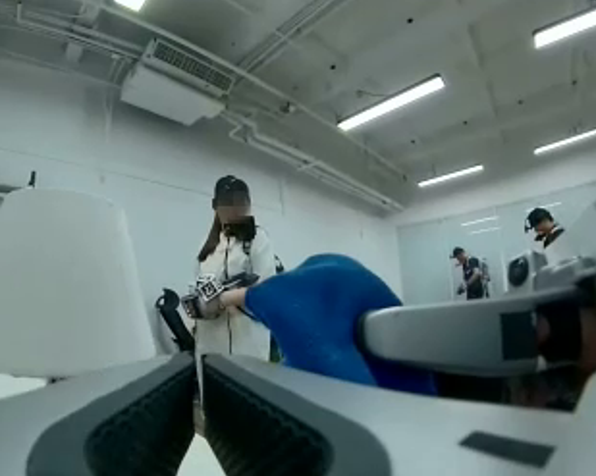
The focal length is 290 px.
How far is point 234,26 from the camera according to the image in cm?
235.3

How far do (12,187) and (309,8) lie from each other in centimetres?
302.1

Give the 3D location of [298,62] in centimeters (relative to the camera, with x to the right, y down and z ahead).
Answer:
(10.6, -206.9, 320.0)

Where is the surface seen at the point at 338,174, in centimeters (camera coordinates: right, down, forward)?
(60.0, -89.9, 427.0)

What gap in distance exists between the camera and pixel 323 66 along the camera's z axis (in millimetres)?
3274

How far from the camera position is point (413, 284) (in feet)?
20.683

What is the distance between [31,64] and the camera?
1.666 meters

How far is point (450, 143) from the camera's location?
18.439 feet

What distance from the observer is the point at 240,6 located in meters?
1.876

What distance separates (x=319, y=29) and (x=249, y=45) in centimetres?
79.4

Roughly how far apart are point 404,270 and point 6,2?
7404mm

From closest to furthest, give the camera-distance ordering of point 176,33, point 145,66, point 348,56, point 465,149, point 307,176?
point 145,66, point 176,33, point 348,56, point 307,176, point 465,149

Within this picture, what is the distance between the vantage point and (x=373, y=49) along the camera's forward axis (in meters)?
3.161

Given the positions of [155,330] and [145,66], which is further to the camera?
[155,330]

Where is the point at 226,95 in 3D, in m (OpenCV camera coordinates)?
(-0.664, -1.469, 2.720)

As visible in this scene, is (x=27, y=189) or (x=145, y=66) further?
(x=145, y=66)

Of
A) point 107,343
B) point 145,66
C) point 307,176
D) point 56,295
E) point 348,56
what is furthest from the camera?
point 307,176

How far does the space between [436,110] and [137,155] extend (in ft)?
14.704

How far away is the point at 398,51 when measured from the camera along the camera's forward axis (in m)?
3.221

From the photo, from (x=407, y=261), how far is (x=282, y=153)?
408.3cm

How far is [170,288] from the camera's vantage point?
261.3 centimetres

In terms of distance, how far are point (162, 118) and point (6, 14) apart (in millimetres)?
1899

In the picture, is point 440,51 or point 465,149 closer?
point 440,51
